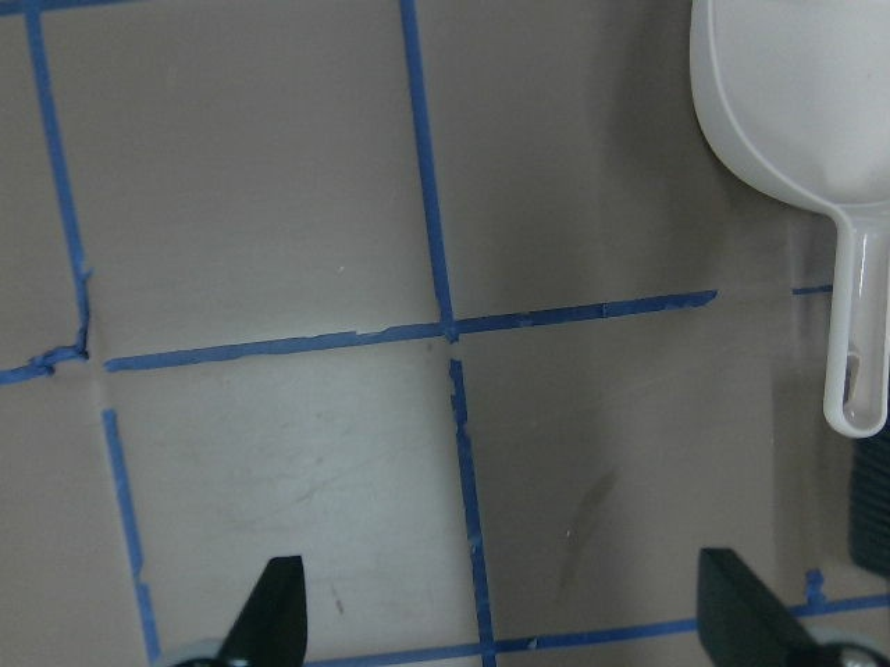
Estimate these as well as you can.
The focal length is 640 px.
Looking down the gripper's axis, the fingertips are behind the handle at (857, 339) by 22cm.
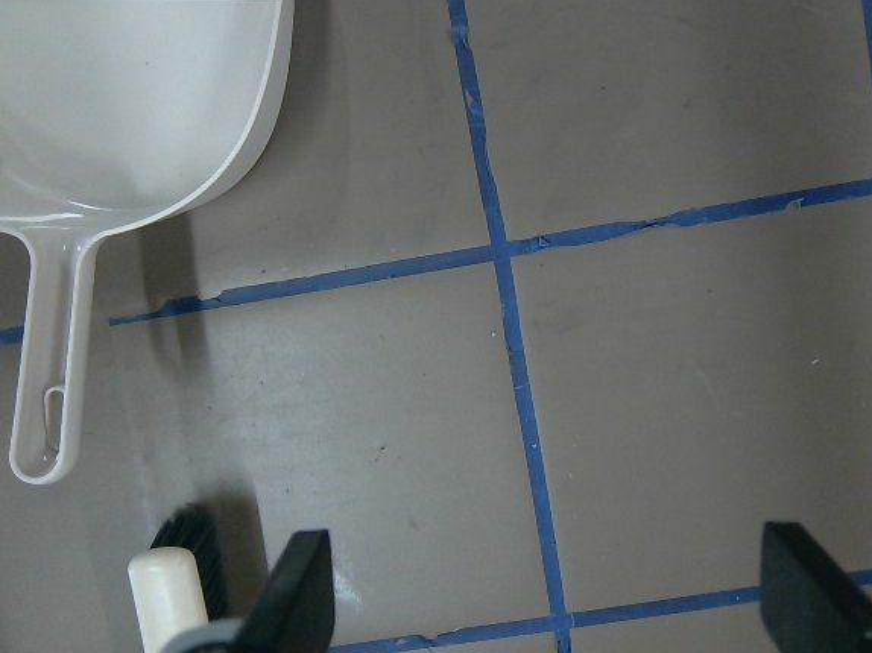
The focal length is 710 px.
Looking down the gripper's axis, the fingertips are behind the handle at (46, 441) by 20cm.
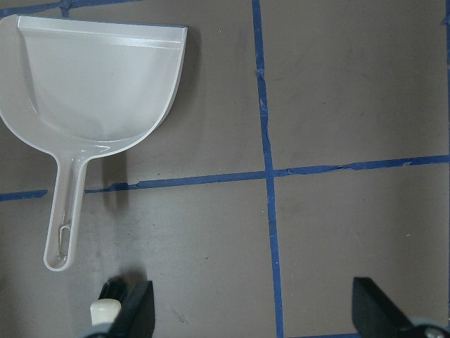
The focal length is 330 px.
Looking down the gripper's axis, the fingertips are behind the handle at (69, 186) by 22cm.
